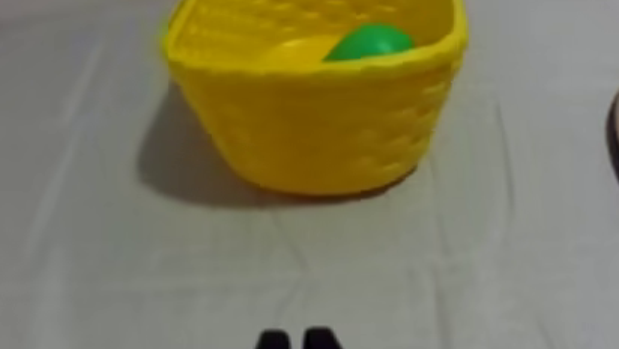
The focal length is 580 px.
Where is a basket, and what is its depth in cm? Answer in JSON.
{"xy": [310, 119], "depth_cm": 32.8}
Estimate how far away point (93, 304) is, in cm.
34.9
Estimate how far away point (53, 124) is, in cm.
50.3
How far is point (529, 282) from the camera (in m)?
0.323
